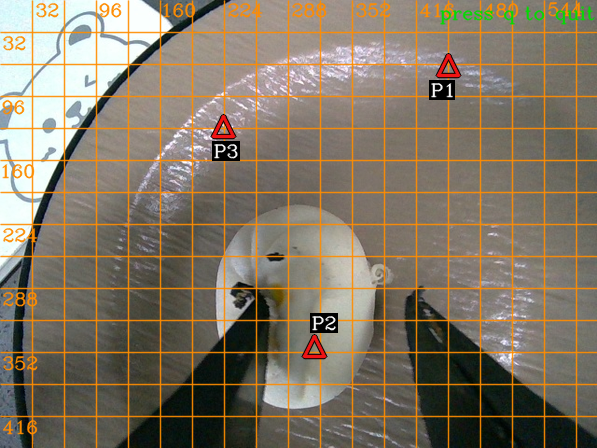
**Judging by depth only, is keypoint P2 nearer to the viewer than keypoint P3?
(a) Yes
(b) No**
a

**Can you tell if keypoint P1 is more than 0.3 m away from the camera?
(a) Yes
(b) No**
b

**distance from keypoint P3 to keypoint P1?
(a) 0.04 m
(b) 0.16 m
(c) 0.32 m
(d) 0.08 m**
d

